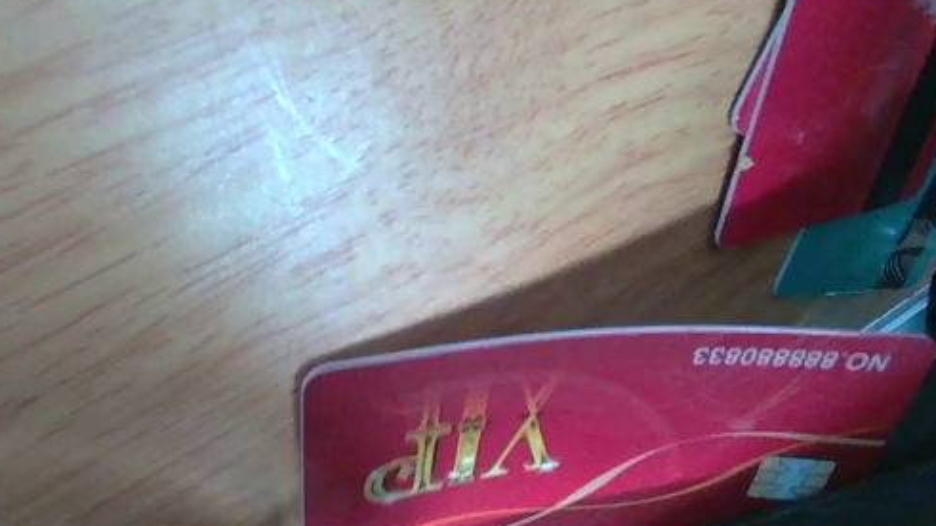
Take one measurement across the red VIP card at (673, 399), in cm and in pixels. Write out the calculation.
Real span ≈ 8.3 cm
Edges: (303, 514), (890, 333)
Span in pixels = √((890 − 303)² + (514 − 333)²) = 614 px
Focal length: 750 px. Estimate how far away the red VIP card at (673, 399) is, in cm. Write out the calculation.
Distance from the camera = focal length × real span ÷ span in pixels = 750 × 8.3 ÷ 614 = 10.1 cm
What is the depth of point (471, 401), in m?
0.098
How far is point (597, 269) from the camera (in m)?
0.103
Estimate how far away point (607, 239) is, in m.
0.100
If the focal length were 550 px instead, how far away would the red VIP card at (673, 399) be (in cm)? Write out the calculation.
Distance from the camera = focal length × real span ÷ span in pixels = 550 × 8.3 ÷ 614 = 7.4 cm
